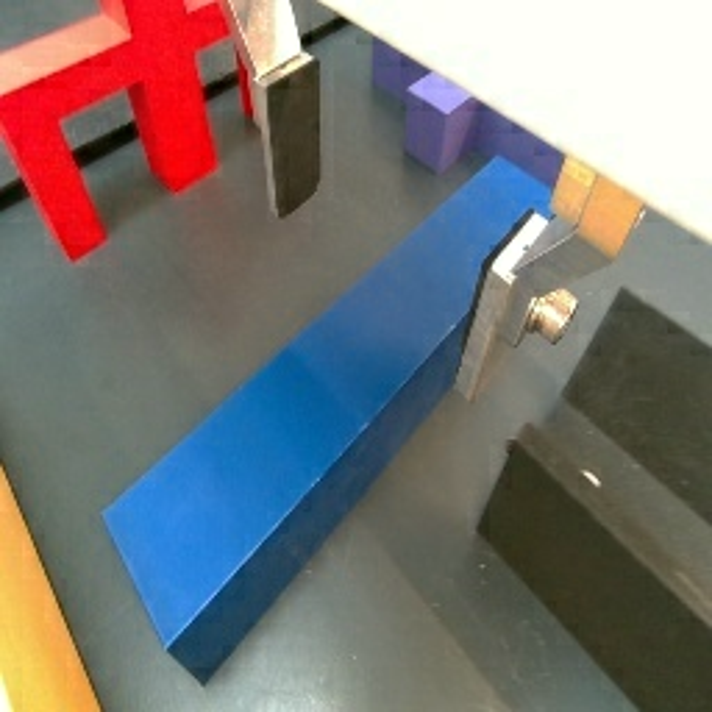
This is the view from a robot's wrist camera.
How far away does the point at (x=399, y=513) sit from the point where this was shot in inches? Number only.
6.4

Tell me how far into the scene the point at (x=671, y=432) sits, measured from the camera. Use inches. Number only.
6.2

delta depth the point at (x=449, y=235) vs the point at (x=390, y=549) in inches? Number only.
1.0

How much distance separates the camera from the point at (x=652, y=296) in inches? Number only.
8.5

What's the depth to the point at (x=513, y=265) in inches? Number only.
4.3

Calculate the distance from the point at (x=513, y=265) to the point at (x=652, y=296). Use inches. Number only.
6.1

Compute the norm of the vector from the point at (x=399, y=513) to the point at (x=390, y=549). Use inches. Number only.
0.4

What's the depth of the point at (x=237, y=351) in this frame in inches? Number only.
7.8

